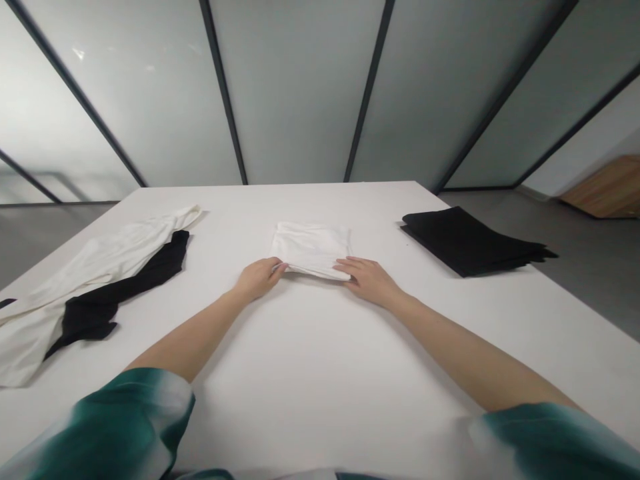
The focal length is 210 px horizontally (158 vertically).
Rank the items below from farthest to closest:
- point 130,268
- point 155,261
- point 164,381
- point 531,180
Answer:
point 531,180 > point 155,261 > point 130,268 > point 164,381

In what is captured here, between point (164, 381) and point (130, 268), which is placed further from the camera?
point (130, 268)

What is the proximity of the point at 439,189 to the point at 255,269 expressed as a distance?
9.357 feet

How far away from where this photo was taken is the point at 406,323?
0.374m

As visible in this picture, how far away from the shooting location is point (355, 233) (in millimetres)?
622

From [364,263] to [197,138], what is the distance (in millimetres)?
1876

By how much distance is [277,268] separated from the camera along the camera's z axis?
424 millimetres

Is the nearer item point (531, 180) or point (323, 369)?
point (323, 369)

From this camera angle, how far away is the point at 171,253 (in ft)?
1.593

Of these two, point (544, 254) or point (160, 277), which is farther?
point (544, 254)

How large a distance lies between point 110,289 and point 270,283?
1.141 feet

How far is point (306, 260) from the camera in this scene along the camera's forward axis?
490mm

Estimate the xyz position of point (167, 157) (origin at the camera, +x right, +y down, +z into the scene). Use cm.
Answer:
(-130.2, -93.8, 158.7)

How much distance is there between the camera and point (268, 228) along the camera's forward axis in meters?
0.610

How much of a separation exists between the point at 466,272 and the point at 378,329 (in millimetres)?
307

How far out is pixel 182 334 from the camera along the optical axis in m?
0.290

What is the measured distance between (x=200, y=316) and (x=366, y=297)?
0.303 m

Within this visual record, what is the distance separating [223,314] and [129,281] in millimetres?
268

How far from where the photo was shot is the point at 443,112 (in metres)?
1.768

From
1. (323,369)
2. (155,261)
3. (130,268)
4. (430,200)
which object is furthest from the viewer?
(430,200)

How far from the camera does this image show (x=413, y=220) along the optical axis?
2.202 feet

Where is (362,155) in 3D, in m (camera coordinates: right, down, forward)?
(0.361, -1.002, 1.960)

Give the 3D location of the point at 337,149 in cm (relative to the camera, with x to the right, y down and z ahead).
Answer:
(13.1, -103.1, 184.3)
